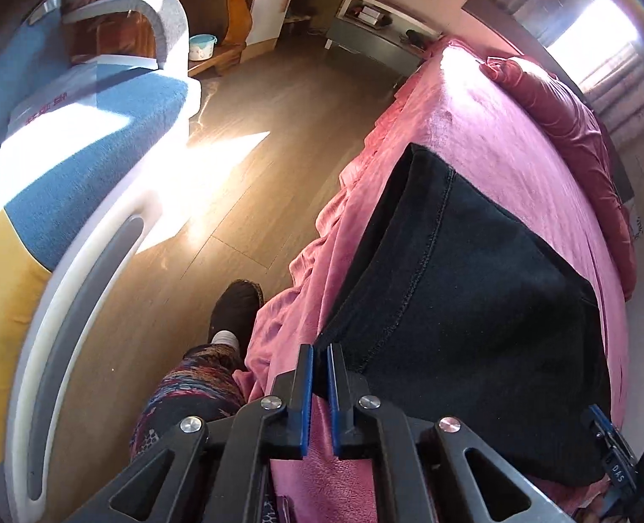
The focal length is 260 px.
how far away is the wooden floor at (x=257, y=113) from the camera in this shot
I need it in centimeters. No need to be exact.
Roughly 80 cm.

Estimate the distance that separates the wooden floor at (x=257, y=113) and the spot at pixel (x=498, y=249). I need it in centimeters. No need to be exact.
Roughly 90 cm in a straight line.

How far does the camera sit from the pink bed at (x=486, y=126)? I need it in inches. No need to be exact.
The depth is 13 in.

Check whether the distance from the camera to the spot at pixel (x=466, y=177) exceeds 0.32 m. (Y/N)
N

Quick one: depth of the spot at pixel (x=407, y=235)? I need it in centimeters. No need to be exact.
Approximately 16 cm.

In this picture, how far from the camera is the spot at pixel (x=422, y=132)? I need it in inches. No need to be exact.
11 in or so.

